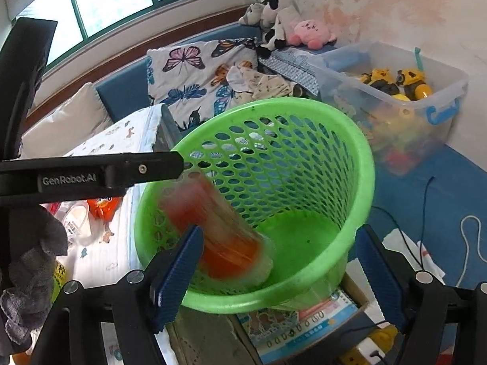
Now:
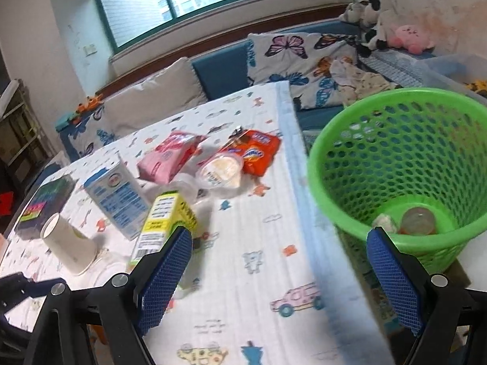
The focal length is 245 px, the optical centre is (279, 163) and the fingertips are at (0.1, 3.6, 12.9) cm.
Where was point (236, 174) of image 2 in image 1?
[86, 224]
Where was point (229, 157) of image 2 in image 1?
[83, 206]
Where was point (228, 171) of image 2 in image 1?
[81, 221]
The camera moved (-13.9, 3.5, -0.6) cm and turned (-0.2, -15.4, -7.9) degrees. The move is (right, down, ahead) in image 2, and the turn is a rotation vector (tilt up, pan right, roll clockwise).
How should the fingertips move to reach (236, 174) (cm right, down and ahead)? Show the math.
In image 1: (86, 224)
Lens distortion: too large to triangulate
Depth ~ 31.2 cm
Right of the camera = (x - centre x) * depth / focal length = (236 - 279) * 31.2 / 245 = -5.5 cm
Down from the camera = (y - centre y) * depth / focal length = (174 - 163) * 31.2 / 245 = 1.4 cm
From the fingertips = (right, down, depth) - fingertips = (-5.5, 1.4, 31.2) - (0.1, 3.6, 12.9) = (-5.6, -2.2, 18.3) cm
Between the fingers? no
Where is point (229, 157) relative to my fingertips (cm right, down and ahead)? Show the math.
In image 1: (83, 206)
Lens distortion: too large to triangulate
Depth ~ 33.4 cm
Right of the camera = (x - centre x) * depth / focal length = (229 - 279) * 33.4 / 245 = -6.8 cm
Down from the camera = (y - centre y) * depth / focal length = (157 - 163) * 33.4 / 245 = -0.8 cm
From the fingertips = (right, down, depth) - fingertips = (-6.8, -0.8, 33.4) - (0.1, 3.6, 12.9) = (-6.9, -4.4, 20.5) cm
Between the fingers? no
